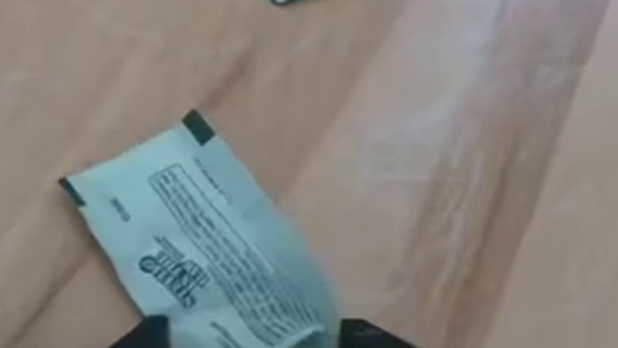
farther from camera: point (565,72) or point (488,173)?
(A) point (565,72)
(B) point (488,173)
Answer: A
farther from camera: point (210,78) or point (107,163)?
(A) point (107,163)
(B) point (210,78)
Answer: B
Does point (549,331) sit beyond the 30cm mark from the camera?
(A) Yes
(B) No
Answer: B
What's the depth of point (257,111) in this frame?
(A) 14cm
(B) 28cm
Answer: A
What's the distance between point (107,163) and point (565,72)?
(A) 2cm
(B) 5cm
(C) 25cm
(D) 12cm
Answer: D
What's the depth to point (474,311)?
(A) 27cm
(B) 13cm
(C) 19cm
Answer: B
What is the Euclidean distance between point (549,331) and point (488,173)?
(A) 6cm
(B) 4cm
Answer: B
